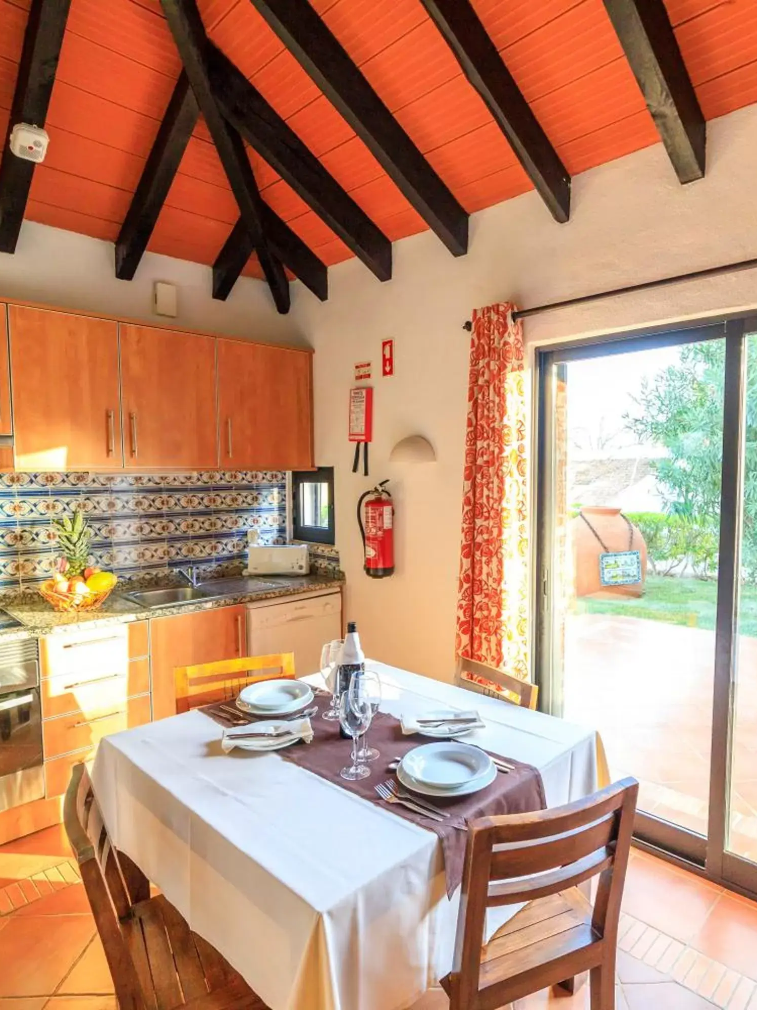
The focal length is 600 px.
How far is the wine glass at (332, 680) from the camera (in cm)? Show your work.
Edge pixels: (333, 640), (327, 720)
True span: about 26.0 cm
Span in the image = sqrt((333 - 327)^2 + (720 - 640)^2) = 80 px
Depth = focal length * true span / span in the image = 600 * 26.0 / 80 = 195.0 cm
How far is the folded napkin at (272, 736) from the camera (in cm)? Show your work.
Edge pixels: (220, 739), (313, 733)
True span: about 27.2 cm
Span in the image = sqrt((313 - 220)^2 + (739 - 733)^2) = 93 px
Depth = focal length * true span / span in the image = 600 * 27.2 / 93 = 175.5 cm
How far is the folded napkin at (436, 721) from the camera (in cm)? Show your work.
Edge pixels: (400, 726), (481, 721)
True span: about 25.5 cm
Span in the image = sqrt((481 - 400)^2 + (726 - 721)^2) = 81 px
Depth = focal length * true span / span in the image = 600 * 25.5 / 81 = 188.9 cm
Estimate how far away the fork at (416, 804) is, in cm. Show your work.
Edge pixels: (378, 784), (444, 822)
True span: about 18.6 cm
Span in the image = sqrt((444 - 378)^2 + (822 - 784)^2) = 76 px
Depth = focal length * true span / span in the image = 600 * 18.6 / 76 = 146.8 cm
